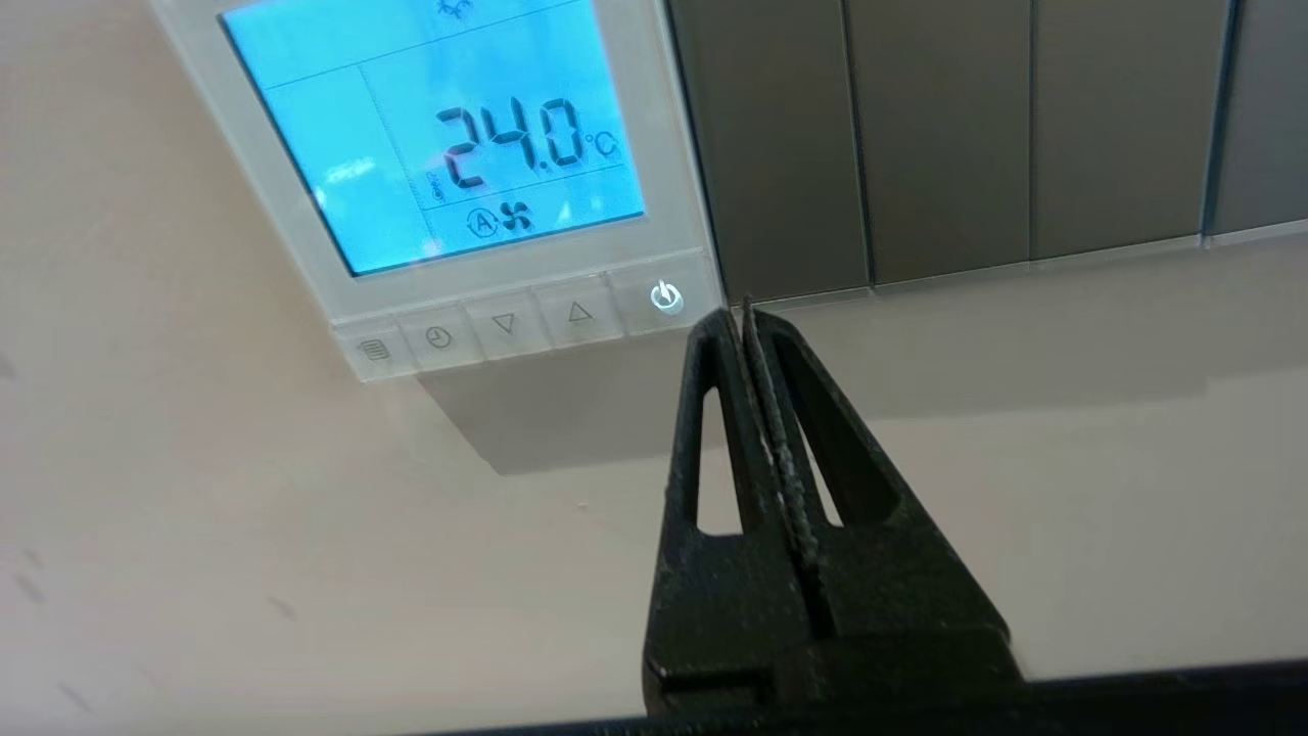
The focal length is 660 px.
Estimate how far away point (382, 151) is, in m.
0.120
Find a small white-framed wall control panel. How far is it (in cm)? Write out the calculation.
Pixel: (669, 154)
Edge pixels: (255, 192), (686, 116)
Apparent size = √((686 − 255)² + (192 − 116)²) = 438 px
Physical size ≈ 8.3 cm
Depth = focal length × physical size ÷ apparent size = 660 × 8.3 ÷ 438 = 12.5 cm
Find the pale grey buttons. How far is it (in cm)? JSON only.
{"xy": [578, 316], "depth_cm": 13.2}
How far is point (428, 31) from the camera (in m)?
0.109
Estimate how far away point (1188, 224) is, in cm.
11.2
